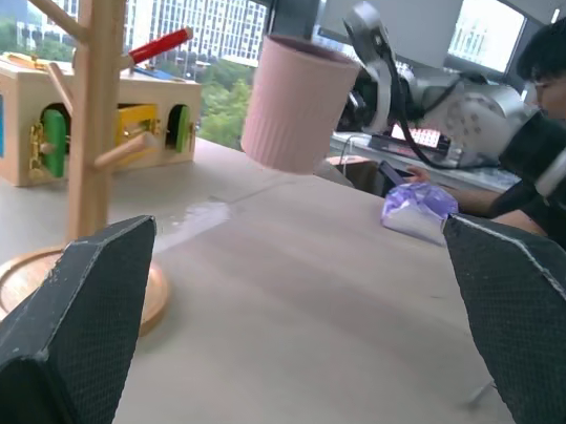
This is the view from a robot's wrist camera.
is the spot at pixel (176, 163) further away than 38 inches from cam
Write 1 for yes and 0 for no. 0
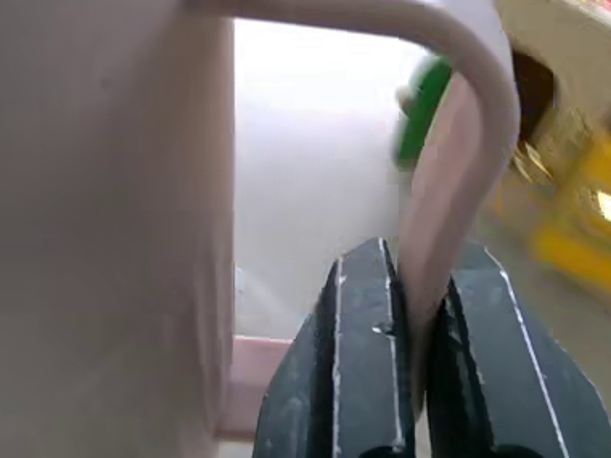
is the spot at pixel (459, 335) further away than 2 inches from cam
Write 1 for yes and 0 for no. 1
